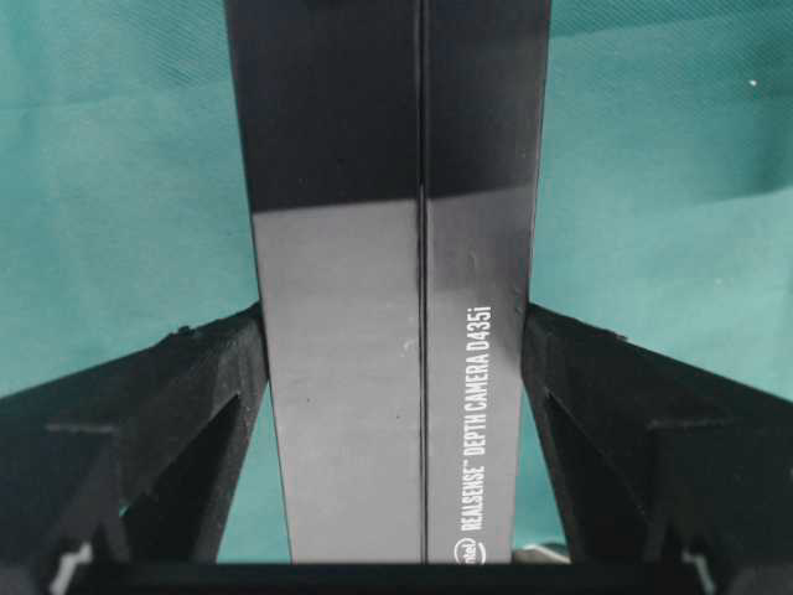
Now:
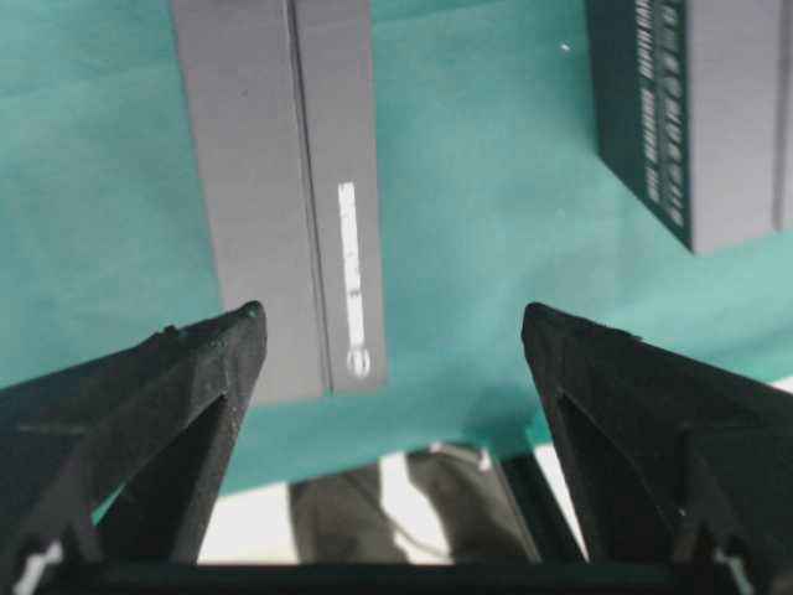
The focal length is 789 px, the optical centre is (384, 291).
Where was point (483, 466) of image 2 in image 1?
hidden
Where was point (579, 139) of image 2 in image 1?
[752, 195]
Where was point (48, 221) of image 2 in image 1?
[107, 256]
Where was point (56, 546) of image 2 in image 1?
on the gripper
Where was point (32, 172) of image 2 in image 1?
[93, 197]
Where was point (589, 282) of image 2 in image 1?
[738, 364]
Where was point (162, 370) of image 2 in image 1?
on the gripper
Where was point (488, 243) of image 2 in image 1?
[627, 313]
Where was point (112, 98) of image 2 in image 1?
[197, 112]
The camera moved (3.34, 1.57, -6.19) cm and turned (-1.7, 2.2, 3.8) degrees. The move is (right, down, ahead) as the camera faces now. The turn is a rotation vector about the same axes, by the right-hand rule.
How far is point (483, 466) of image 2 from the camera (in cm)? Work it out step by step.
In image 1: hidden, so can't triangulate
Depth by eye ≈ 43.4 cm
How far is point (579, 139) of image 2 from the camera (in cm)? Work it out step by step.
In image 1: (752, 195)
Lens distortion: small
Corrected for the turn = (752, 195) rotated by (1.7, -2.2, -3.8) degrees = (710, 150)
Parallax in x = 710 - 579 = 131 px
Pixels from centre = 710 - 384 = 326 px
Depth = (focal length * move right - pixels from centre * move ahead) / parallax = (789 * 3.34 - 326 * (-6.19)) / 131 = (2635.26 - (-2017.94)) / 131 = 4653.2 / 131 = 35.5 cm
